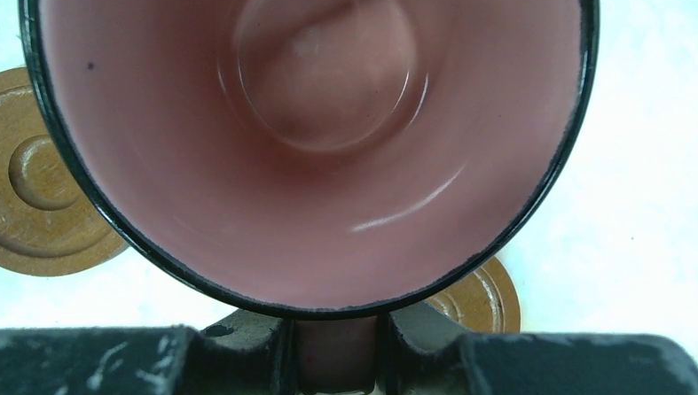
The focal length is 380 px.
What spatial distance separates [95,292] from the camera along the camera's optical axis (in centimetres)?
21.4

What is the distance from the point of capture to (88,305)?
214 millimetres

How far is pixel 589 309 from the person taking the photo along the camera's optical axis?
226 millimetres

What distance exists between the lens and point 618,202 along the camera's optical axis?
0.732 feet

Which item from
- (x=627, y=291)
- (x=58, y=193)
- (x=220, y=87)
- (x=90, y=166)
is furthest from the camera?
(x=627, y=291)

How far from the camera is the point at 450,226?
0.080m

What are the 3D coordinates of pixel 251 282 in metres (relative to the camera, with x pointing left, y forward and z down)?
(0.018, 0.072, 0.016)

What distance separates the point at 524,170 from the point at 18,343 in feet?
0.245

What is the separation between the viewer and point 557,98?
6.8 centimetres

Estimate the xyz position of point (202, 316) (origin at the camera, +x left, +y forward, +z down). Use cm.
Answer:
(8.3, 21.7, 6.8)

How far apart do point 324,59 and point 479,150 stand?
0.073 metres

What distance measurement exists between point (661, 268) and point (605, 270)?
3.5 cm

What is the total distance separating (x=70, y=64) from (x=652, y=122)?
276mm

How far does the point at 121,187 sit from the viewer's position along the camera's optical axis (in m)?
0.067

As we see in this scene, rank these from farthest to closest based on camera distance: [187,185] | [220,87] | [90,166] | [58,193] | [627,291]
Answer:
[627,291]
[58,193]
[220,87]
[187,185]
[90,166]

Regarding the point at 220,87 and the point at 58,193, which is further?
the point at 58,193

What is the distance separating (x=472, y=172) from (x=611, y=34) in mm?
201

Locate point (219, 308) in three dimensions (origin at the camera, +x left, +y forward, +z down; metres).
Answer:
(0.073, 0.216, 0.063)

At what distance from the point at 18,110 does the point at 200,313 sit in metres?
0.143

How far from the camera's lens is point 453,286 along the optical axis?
21.3 cm

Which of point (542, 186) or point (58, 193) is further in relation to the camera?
point (58, 193)

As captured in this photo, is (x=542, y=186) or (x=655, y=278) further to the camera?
(x=655, y=278)

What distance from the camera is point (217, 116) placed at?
0.116 meters
